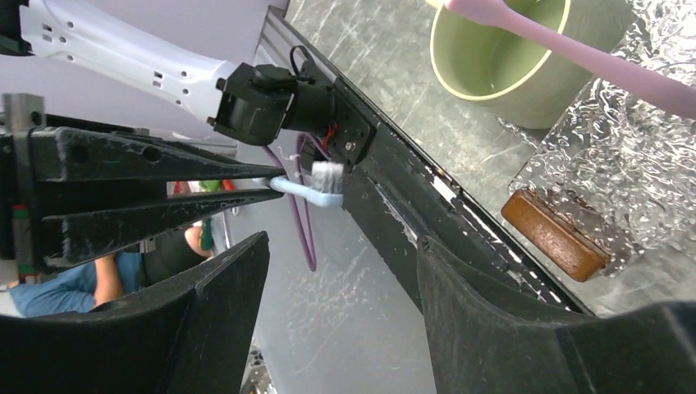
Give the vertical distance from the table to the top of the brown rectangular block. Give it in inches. 3.1 in
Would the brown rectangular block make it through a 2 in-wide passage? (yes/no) Yes
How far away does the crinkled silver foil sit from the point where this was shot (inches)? 7.1 in
